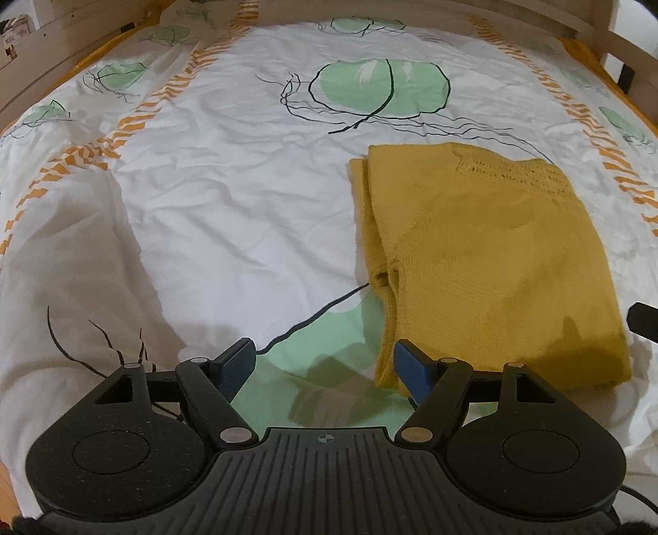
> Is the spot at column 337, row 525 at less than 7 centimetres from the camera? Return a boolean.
True
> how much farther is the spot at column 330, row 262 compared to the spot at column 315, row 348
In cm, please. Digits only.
3.3
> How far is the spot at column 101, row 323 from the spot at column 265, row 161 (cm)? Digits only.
22.0
